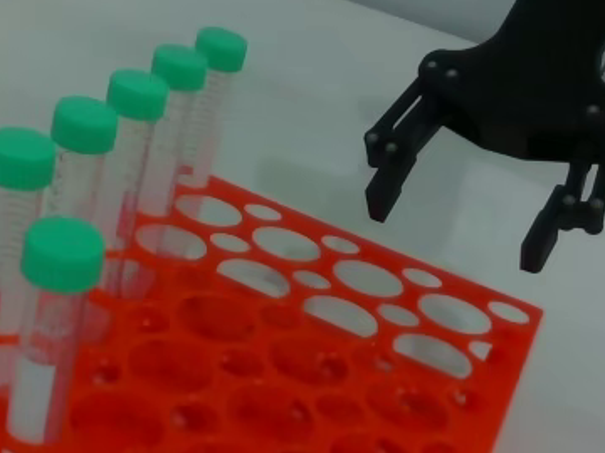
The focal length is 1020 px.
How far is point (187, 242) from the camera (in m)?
0.42
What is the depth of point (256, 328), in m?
0.37
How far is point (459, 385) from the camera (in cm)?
37.1
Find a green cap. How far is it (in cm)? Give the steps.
Pixel: (63, 249)
Endpoints: (24, 250), (103, 261)
Span in the image = sqrt((103 - 24)^2 + (261 - 250)^2) = 80 px
True span ≈ 2.0 cm
Depth = focal length * true span / span in the image = 1020 * 2.0 / 80 = 25.5 cm
